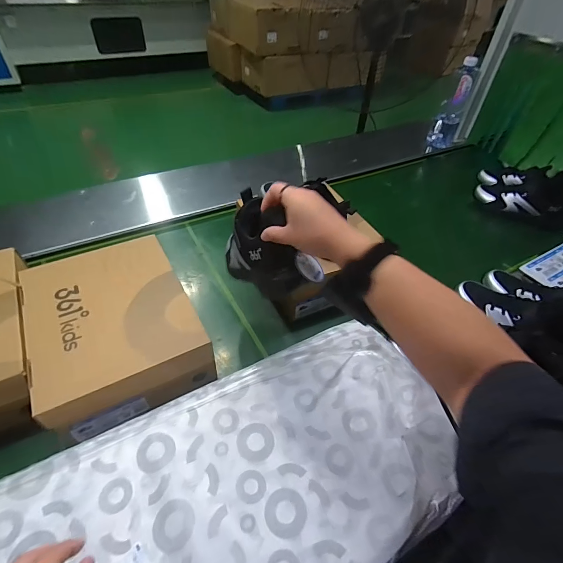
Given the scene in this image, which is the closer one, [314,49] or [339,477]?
[339,477]

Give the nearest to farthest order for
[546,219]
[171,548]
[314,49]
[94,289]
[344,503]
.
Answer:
[171,548]
[344,503]
[94,289]
[546,219]
[314,49]

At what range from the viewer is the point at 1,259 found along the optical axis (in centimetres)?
58.1

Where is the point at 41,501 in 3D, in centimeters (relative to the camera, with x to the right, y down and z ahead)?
(-27.6, 25.2, 39.3)

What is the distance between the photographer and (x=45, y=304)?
53.7cm

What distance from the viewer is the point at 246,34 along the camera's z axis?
2.15 metres

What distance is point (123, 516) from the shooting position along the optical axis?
1.262 ft

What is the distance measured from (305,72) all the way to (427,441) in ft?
8.04

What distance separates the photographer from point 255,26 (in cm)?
206.8

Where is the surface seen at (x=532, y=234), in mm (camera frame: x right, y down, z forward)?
(654, -123, 893)

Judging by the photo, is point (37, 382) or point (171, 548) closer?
point (171, 548)

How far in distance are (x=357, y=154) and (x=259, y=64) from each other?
126.5cm

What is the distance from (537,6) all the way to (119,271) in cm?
116.0

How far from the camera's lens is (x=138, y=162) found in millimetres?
2288

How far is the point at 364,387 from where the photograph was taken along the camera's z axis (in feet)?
1.66

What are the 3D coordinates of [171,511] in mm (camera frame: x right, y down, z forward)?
(-124, 260, 386)

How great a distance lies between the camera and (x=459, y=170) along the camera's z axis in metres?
1.21

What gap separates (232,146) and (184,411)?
95.70 inches

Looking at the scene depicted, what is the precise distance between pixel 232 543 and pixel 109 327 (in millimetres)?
336

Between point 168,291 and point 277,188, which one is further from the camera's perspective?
point 168,291

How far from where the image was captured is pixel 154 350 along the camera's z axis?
20.17 inches

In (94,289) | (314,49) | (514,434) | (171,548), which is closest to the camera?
(514,434)

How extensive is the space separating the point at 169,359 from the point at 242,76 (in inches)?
103.26
